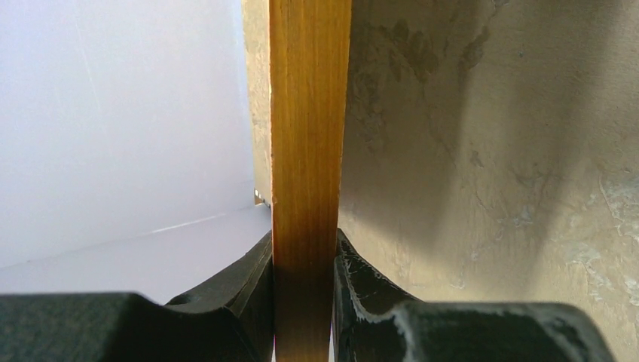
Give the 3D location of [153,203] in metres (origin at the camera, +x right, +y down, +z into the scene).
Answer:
(-0.318, 0.035, 0.599)

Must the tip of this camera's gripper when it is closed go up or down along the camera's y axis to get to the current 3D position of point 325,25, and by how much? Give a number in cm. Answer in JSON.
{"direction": "up", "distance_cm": 6.4}

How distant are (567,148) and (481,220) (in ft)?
0.255

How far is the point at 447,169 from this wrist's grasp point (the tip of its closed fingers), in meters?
0.154

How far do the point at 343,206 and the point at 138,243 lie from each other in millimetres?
418

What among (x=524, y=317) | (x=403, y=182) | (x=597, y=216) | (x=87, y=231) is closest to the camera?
(x=524, y=317)

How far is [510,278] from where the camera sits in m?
0.230

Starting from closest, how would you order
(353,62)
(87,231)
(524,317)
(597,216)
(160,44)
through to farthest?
1. (524,317)
2. (597,216)
3. (353,62)
4. (160,44)
5. (87,231)

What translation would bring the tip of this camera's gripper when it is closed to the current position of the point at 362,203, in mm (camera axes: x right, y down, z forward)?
(50, -4, 215)

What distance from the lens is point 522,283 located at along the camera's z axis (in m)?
0.222

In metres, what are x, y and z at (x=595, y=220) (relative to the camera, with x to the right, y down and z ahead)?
(0.151, 0.020, 0.178)

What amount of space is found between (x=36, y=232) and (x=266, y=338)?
615 mm

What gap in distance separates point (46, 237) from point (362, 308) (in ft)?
2.175

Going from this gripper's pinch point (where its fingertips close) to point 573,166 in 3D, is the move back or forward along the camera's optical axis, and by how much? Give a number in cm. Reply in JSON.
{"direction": "forward", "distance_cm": 3.3}

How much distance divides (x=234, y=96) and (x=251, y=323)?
0.577 metres

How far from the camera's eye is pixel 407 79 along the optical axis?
10.61 inches

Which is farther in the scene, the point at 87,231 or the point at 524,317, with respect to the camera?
the point at 87,231

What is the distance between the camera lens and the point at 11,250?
0.513 meters

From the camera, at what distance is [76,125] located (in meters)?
0.493

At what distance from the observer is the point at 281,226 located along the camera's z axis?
100mm

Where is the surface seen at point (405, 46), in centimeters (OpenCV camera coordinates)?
(6.6, -11.3, 26.4)

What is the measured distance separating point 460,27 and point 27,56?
1.793ft

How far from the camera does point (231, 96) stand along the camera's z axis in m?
0.597

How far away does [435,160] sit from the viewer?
0.264 meters

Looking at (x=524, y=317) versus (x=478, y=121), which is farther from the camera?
(x=478, y=121)

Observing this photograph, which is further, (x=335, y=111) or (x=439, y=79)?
(x=439, y=79)

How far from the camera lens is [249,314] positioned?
0.075m
